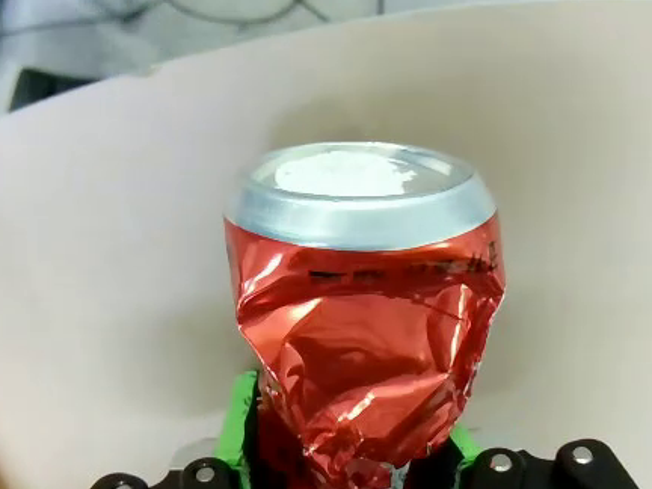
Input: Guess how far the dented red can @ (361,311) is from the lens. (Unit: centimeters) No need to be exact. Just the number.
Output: 10
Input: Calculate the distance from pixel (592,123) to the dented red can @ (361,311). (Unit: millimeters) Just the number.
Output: 83
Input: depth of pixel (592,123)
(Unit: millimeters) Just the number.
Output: 129
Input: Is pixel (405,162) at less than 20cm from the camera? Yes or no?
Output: Yes
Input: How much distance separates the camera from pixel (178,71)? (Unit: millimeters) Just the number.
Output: 120
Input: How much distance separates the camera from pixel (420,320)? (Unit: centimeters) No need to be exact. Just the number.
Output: 10
